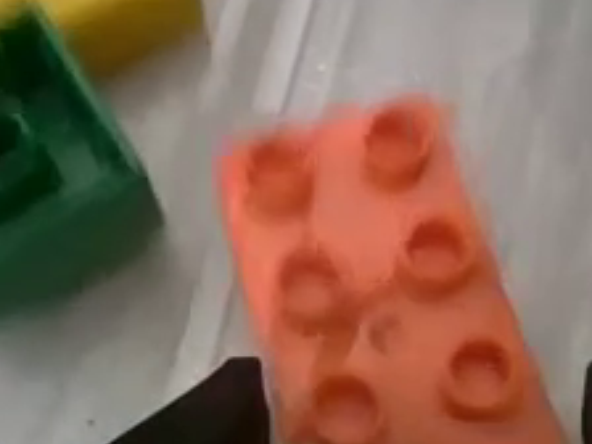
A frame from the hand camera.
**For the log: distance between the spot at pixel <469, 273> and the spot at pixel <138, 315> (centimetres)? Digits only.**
5.0

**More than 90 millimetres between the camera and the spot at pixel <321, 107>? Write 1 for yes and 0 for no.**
1

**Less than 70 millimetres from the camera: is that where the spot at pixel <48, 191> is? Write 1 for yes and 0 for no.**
0

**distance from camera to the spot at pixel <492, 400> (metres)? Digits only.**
0.096

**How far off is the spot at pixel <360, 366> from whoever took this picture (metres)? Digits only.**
0.099

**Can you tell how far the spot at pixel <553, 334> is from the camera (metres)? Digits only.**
0.122

